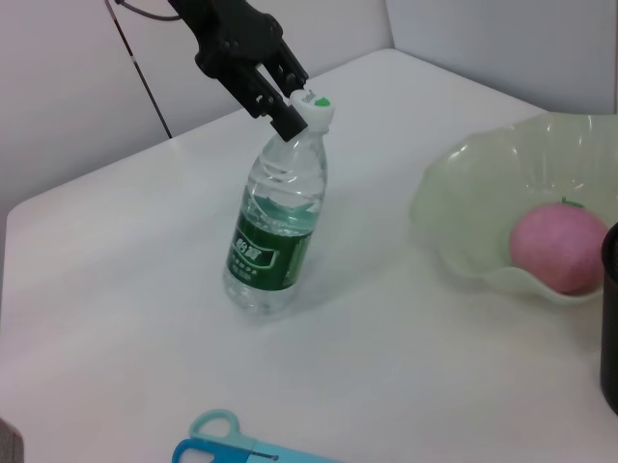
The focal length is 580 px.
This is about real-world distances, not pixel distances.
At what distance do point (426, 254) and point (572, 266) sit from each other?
0.131 metres

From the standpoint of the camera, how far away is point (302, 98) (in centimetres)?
39.0

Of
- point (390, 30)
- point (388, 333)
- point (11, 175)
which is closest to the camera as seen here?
point (388, 333)

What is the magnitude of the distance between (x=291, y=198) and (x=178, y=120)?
497 mm

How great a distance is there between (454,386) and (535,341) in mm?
64

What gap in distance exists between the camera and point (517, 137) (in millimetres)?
511

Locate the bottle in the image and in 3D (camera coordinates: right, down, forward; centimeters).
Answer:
(279, 219), at (-2.5, -1.0, 40.5)

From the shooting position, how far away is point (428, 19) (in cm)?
77.3

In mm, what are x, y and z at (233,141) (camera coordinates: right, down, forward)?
(-109, -122, 773)

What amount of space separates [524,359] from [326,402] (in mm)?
134

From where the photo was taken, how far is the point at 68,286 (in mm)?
594

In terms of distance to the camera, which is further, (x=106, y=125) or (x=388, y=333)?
(x=106, y=125)

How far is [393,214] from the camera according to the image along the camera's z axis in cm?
54.9

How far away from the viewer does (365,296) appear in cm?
47.0

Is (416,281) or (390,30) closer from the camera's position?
(416,281)

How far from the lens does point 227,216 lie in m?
0.624

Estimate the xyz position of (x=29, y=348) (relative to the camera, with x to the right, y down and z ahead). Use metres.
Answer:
(-0.257, 0.104, 0.531)

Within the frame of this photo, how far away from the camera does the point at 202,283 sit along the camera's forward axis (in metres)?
0.542
